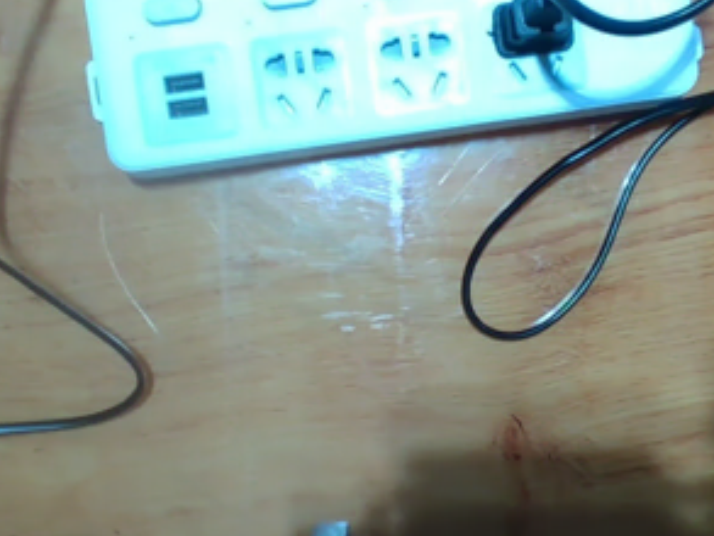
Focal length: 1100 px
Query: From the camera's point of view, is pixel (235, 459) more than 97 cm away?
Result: no
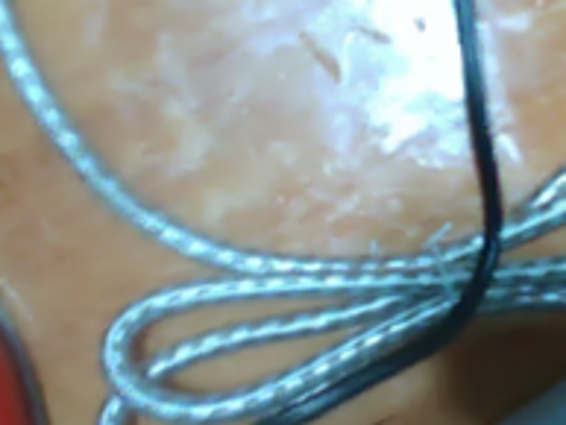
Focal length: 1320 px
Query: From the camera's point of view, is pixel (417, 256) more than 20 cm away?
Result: yes
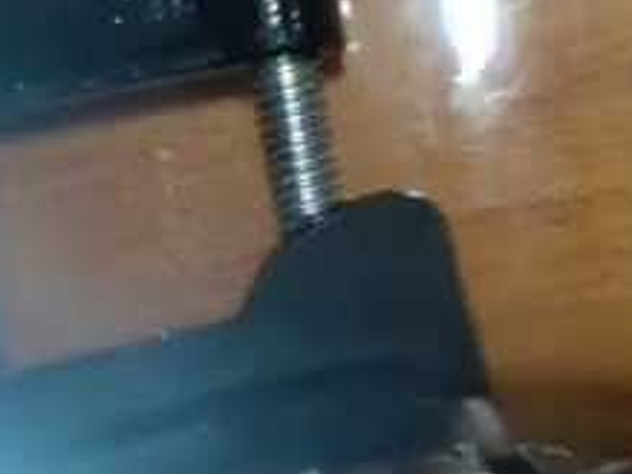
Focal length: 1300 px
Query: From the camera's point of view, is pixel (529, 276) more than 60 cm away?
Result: no
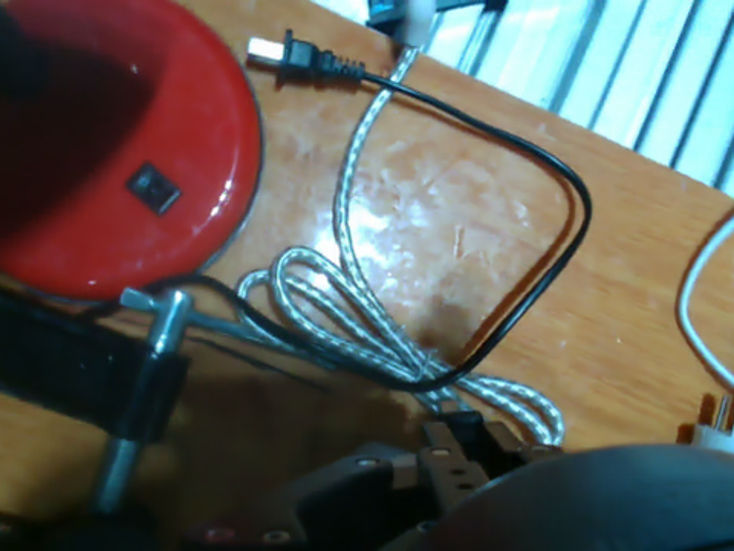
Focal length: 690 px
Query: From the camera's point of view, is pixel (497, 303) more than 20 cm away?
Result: yes
